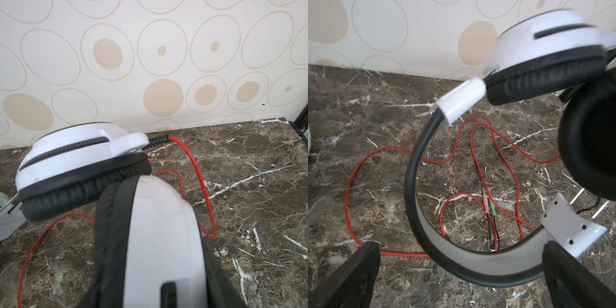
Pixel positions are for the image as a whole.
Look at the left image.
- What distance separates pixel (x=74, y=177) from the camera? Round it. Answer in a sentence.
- In this image, the depth of pixel (x=74, y=177) is roughly 0.11 m.
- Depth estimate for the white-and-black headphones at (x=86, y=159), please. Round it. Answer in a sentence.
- In camera coordinates, the white-and-black headphones at (x=86, y=159) has a depth of 0.11 m.
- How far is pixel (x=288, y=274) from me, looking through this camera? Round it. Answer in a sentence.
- Looking through the camera, pixel (x=288, y=274) is about 0.29 m away.
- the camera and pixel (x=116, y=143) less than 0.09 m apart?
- nope
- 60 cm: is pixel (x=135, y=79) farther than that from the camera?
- nope
